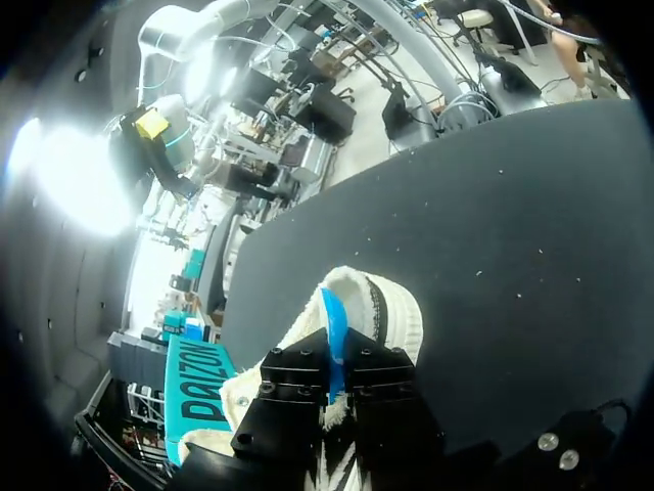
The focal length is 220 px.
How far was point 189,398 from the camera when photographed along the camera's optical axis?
213 mm

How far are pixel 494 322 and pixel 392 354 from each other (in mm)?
73

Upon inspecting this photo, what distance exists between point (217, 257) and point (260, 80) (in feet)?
5.442

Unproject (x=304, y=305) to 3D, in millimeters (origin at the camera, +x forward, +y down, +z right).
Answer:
(255, 65, -37)

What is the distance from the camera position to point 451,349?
0.114 metres

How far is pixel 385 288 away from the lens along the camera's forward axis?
12.4 cm

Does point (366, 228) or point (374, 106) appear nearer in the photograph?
point (366, 228)

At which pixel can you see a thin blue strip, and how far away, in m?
(332, 343), 0.097 m

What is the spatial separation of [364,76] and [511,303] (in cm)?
319.6

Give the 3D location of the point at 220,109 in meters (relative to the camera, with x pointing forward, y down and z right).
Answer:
(3.339, -2.980, -2.394)

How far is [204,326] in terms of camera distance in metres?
1.030

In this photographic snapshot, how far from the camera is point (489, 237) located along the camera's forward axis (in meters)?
0.116

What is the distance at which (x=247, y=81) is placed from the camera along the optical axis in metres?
1.443

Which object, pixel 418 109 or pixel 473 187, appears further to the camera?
pixel 418 109

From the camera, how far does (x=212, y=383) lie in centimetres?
29.0

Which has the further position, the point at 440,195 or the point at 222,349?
the point at 222,349

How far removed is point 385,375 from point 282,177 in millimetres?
2278

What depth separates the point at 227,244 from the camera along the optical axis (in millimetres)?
1132
